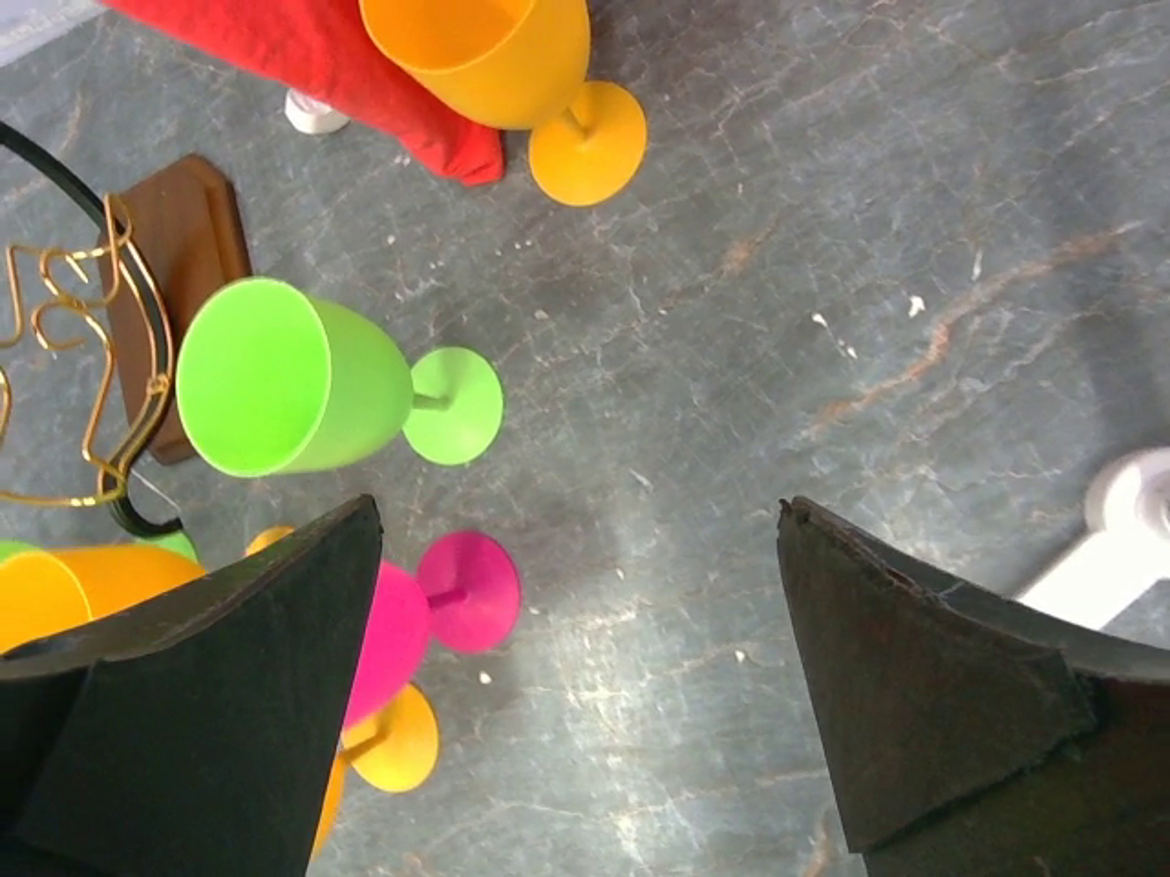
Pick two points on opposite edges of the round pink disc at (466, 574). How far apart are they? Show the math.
Actual span ≈ 7.4 cm
Edges: (456, 532), (486, 649)
Apparent span = √((486 − 456)² + (649 − 532)²) = 121 px
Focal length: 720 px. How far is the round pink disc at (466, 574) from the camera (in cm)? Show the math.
Depth = focal length × actual span / apparent span = 720 × 7.4 / 121 = 44.0 cm
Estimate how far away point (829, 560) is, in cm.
11.9
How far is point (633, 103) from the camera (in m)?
0.415
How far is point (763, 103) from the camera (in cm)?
39.1
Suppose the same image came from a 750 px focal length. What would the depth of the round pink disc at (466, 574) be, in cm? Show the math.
Depth = focal length × actual span / apparent span = 750 × 7.4 / 121 = 45.9 cm
